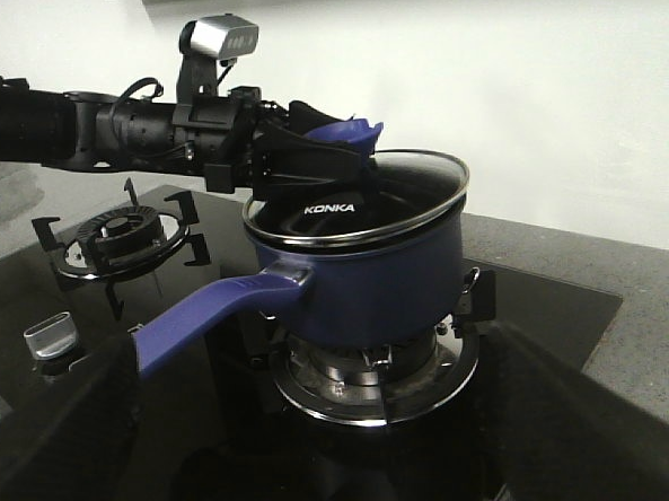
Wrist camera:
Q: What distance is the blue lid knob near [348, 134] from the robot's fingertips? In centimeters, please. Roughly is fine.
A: Around 30cm to the blue lid knob near [348, 134].
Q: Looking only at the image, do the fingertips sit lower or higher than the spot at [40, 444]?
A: The fingertips are higher in the image.
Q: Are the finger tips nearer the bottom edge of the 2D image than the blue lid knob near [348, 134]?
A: Yes.
